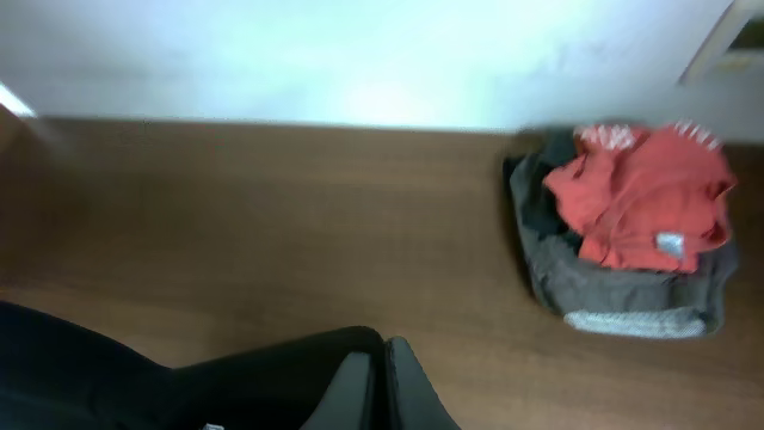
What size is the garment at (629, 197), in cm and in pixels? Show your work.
Actual size ≈ 24.1 cm
Edges: (556, 197), (724, 197)
Size in pixels = 724 - 556 = 168 px
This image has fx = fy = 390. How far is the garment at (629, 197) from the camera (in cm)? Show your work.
Distance from the camera = focal length × actual size / size in pixels = 390 × 24.1 / 168 = 55.9 cm
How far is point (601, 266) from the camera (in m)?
0.540
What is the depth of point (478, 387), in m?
0.530
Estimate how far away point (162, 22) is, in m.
0.670
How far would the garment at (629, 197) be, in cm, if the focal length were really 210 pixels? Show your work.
Distance from the camera = focal length × actual size / size in pixels = 210 × 24.1 / 168 = 30.1 cm
